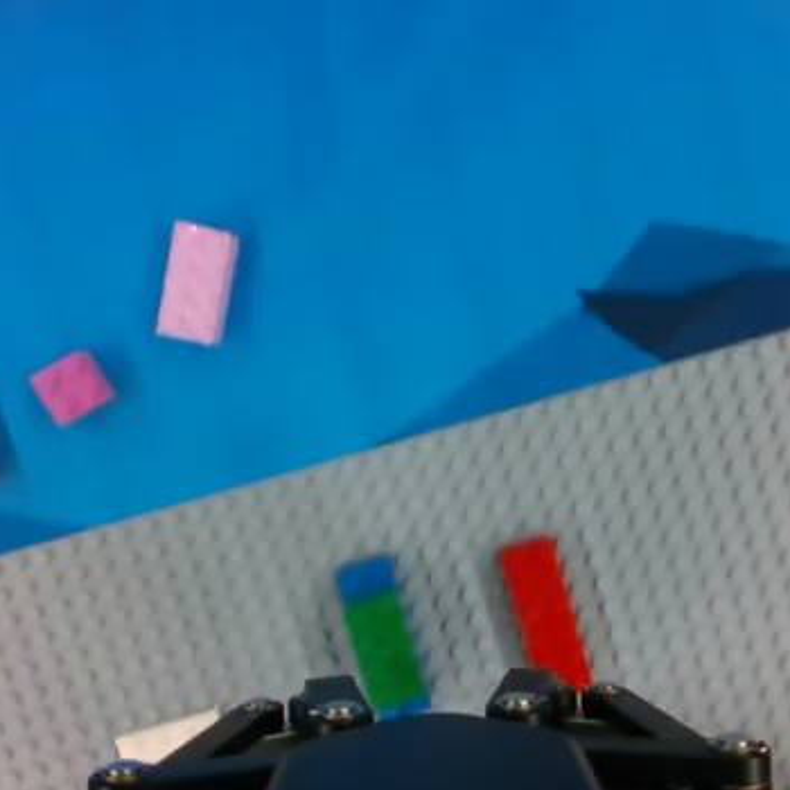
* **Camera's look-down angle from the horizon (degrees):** 84
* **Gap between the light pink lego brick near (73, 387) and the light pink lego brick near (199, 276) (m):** 0.021
